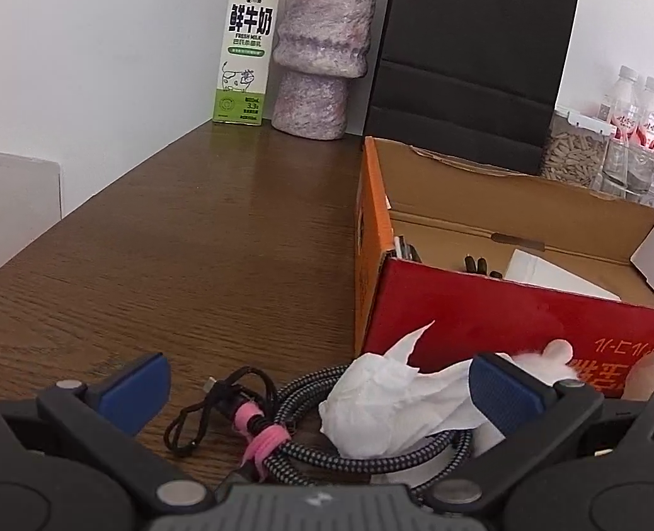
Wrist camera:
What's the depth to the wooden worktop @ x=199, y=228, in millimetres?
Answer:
348
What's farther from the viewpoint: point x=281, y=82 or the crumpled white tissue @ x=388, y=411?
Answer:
point x=281, y=82
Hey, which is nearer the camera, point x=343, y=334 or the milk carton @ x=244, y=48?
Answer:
point x=343, y=334
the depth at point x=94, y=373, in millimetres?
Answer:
200
